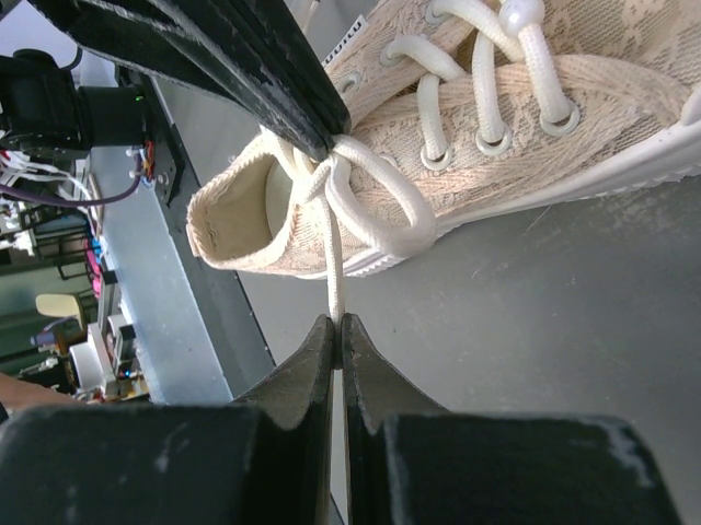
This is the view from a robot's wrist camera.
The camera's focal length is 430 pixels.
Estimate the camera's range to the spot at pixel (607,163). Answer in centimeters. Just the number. 10.2
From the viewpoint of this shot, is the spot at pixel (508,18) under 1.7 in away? No
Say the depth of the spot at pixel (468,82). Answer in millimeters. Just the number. 110
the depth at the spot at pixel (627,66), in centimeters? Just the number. 8.7
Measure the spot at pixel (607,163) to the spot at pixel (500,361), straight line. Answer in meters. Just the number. 0.111
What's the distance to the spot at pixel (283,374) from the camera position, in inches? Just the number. 3.7
